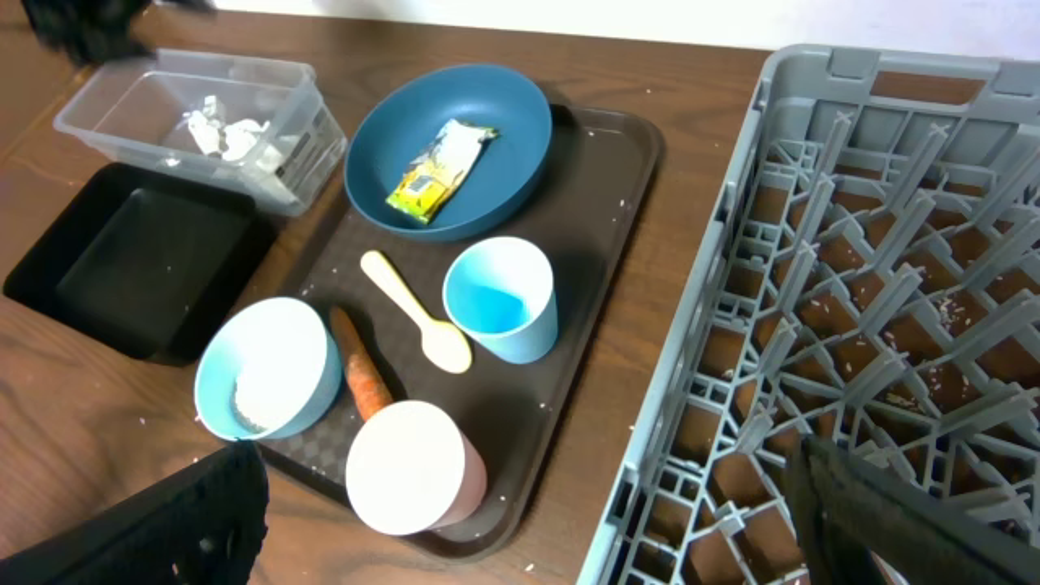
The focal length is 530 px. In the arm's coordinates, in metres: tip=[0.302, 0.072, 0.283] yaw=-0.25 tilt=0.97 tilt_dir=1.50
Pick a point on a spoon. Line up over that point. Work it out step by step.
Spoon: at (446, 348)
Going straight down, the gripper lands at: (615, 553)
Offset right in the picture ≈ -0.133 m
Offset up in the picture ≈ 0.156 m
Picture right, in the arm's axes = (cos(yaw), sin(yaw)) = (cos(-0.25), sin(-0.25)) = (0.969, -0.247)
Picture up, in the arm's axes = (-sin(yaw), cos(yaw)) = (0.247, 0.969)
Move = offset right × picture right + offset up × picture up = -0.133 × (0.969, -0.247) + 0.156 × (0.247, 0.969) = (-0.090, 0.184) m
Target = tip + move = (0.302, 0.072) + (-0.090, 0.184) = (0.212, 0.256) m
Length of the move = √((-0.090)² + 0.184²) = 0.205 m
Lined up to begin with (within 0.02 m)? 0.205 ≥ 0.02, so no
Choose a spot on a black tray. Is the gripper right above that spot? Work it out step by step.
Black tray: at (504, 400)
Going straight down, the gripper lands at: (615, 553)
Offset right in the picture ≈ -0.084 m
Offset up in the picture ≈ 0.112 m
Picture right, in the arm's axes = (cos(yaw), sin(yaw)) = (cos(-0.25), sin(-0.25)) = (0.969, -0.247)
Picture up, in the arm's axes = (-sin(yaw), cos(yaw)) = (0.247, 0.969)
Move = offset right × picture right + offset up × picture up = -0.084 × (0.969, -0.247) + 0.112 × (0.247, 0.969) = (-0.054, 0.129) m
Target = tip + move = (0.302, 0.072) + (-0.054, 0.129) = (0.248, 0.201) m
Length of the move = √((-0.054)² + 0.129²) = 0.140 m
Lined up (within 0.02 m)? 0.140 ≥ 0.02, so no
